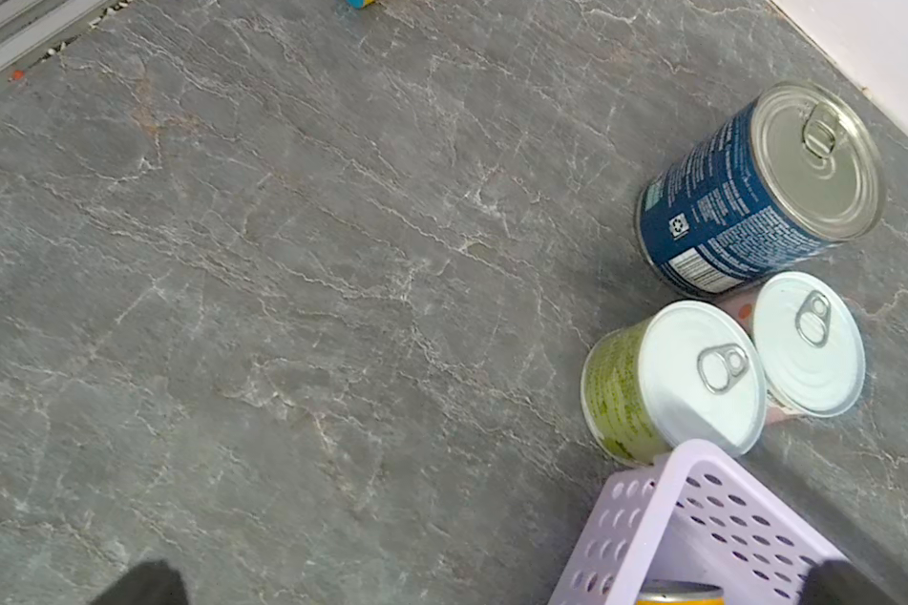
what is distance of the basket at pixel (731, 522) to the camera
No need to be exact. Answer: Depth: 31 centimeters.
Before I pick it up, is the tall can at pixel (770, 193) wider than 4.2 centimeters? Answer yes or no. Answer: yes
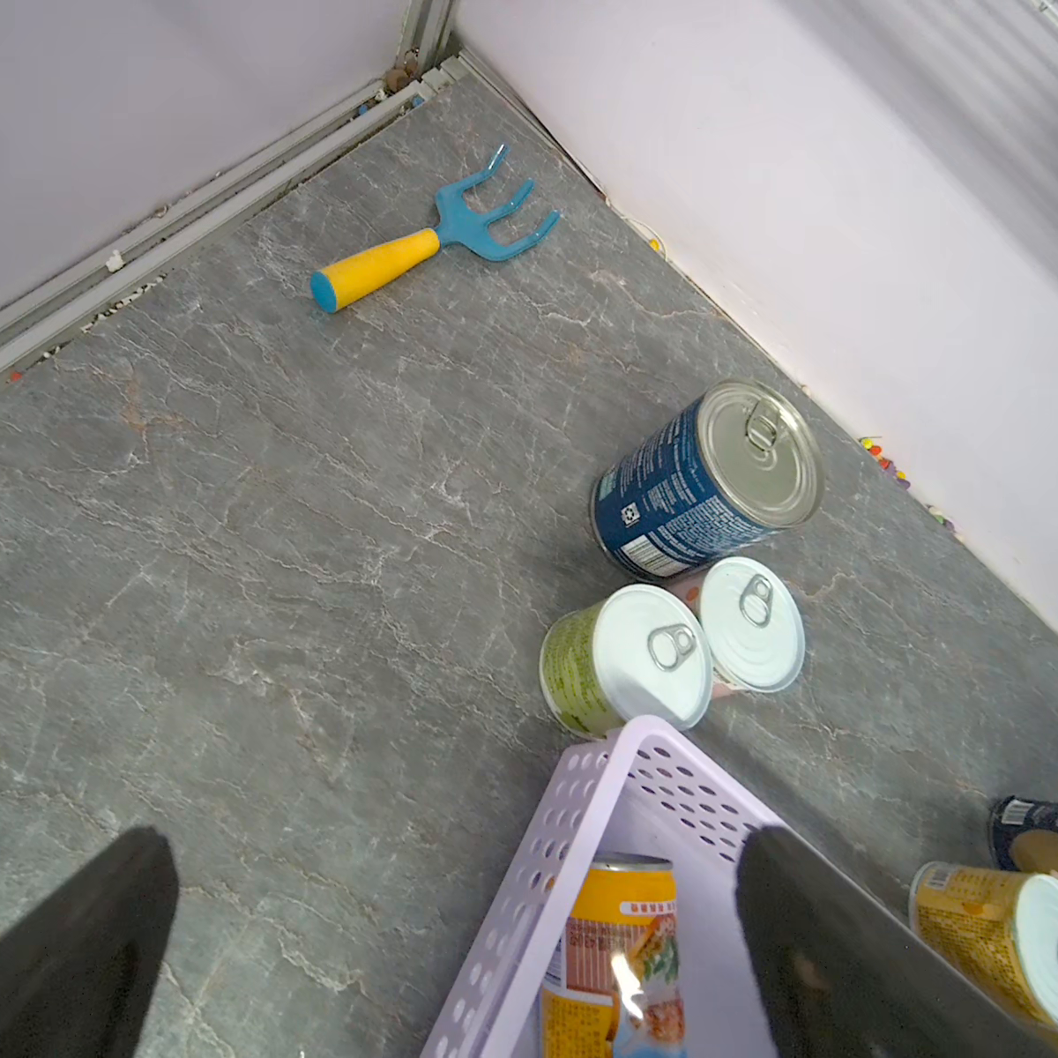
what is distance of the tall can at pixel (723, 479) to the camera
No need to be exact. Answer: Depth: 31 centimeters.
